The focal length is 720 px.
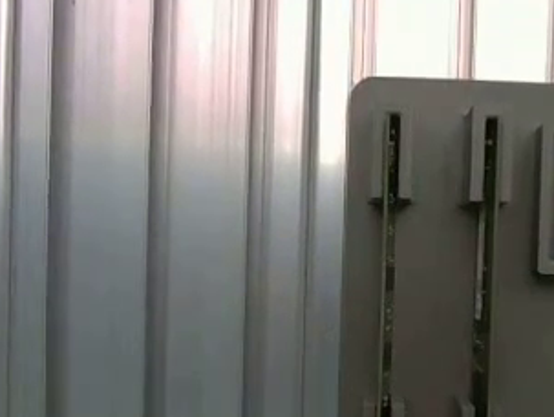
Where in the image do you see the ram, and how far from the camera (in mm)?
(487, 288), 259 mm

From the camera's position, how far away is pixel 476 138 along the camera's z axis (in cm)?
25.9

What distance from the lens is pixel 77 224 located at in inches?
11.99

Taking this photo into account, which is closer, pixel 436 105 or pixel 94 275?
pixel 436 105

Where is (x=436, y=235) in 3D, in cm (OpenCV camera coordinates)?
(6.2, 1.0, 27.6)

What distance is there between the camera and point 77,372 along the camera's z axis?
300 millimetres

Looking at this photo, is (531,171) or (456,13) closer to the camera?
(531,171)

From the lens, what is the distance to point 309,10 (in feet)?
0.981

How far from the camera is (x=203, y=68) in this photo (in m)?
0.303

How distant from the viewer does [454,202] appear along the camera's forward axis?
0.276 m

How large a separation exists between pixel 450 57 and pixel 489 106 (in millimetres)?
42

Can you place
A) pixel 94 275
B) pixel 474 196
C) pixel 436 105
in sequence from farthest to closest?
pixel 94 275 > pixel 436 105 > pixel 474 196

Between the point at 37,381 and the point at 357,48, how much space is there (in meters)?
0.186

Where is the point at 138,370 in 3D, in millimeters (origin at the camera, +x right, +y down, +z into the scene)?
(-55, 65, 297)

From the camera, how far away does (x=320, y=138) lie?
29.4 cm

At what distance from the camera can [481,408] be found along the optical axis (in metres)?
0.255

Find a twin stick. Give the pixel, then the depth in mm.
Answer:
(388, 278), 271 mm

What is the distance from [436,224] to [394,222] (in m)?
0.017

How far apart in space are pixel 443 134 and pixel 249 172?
0.079 metres
